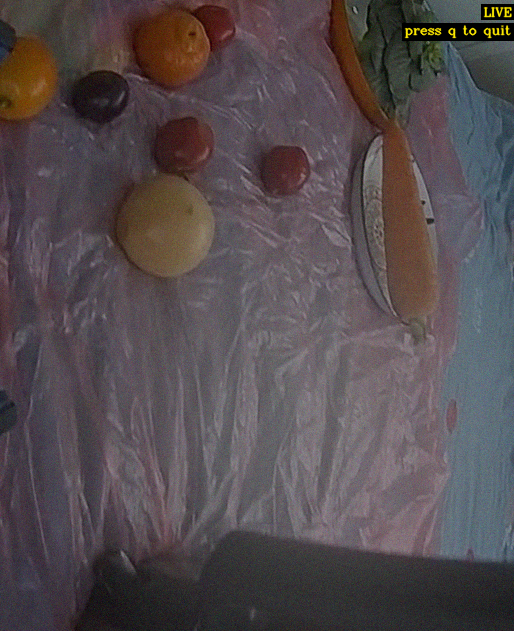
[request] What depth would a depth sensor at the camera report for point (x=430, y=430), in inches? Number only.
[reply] 24.3
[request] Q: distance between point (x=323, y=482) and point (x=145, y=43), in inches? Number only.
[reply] 12.3
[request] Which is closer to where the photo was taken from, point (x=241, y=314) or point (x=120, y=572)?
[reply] point (x=120, y=572)
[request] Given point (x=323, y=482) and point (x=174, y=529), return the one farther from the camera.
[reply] point (x=323, y=482)
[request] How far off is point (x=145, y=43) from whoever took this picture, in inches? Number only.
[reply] 12.5
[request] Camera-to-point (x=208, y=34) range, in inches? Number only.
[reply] 13.9
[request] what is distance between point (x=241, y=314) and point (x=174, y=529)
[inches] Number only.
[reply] 5.2
